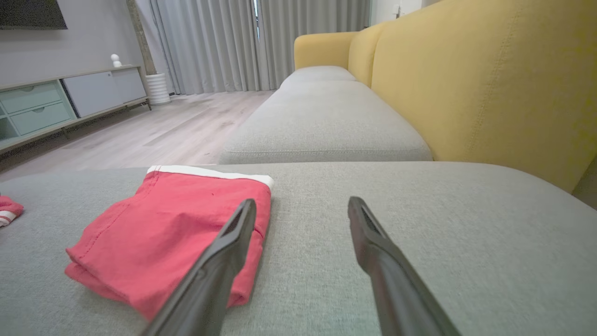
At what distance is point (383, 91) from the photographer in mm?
1089

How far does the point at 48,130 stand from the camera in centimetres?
162.7

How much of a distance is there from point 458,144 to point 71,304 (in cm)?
67.1

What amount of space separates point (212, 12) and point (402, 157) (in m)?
3.609

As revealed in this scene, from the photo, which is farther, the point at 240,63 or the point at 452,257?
the point at 240,63

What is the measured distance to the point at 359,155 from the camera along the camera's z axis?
22.05 inches

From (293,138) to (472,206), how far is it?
41.5 cm

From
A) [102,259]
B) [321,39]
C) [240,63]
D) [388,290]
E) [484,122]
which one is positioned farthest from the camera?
[240,63]

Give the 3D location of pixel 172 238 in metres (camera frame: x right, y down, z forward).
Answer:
(-0.110, 0.045, 0.199)

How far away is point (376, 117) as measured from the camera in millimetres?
686

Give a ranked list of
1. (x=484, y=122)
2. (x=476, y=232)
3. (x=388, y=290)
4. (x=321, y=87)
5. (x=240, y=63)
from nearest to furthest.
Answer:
(x=388, y=290) → (x=476, y=232) → (x=484, y=122) → (x=321, y=87) → (x=240, y=63)

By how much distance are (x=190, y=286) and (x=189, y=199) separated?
19.0 cm

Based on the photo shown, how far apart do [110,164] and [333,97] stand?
1384 millimetres

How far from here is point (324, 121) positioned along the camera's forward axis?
64.7 cm

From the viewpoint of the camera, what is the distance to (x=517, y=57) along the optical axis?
0.388m

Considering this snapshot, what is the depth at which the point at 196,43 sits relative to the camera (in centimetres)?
319.9

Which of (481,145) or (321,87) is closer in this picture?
(481,145)

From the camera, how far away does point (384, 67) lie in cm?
112.1

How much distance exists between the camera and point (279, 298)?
181 millimetres

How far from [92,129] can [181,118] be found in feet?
2.680

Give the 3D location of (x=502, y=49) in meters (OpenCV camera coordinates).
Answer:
(0.370, -0.249, 0.399)

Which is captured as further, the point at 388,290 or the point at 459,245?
the point at 459,245

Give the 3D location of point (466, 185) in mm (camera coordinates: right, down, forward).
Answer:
(238, -2, 322)
